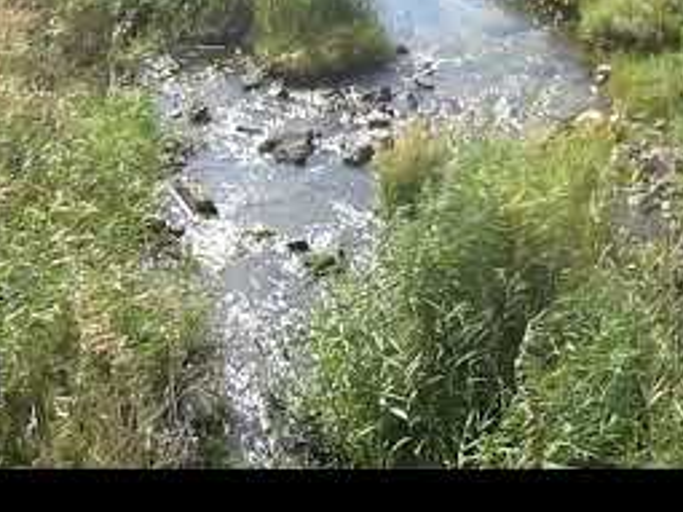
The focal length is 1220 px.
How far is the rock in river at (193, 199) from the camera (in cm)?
971.5
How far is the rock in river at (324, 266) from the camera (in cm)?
880.5
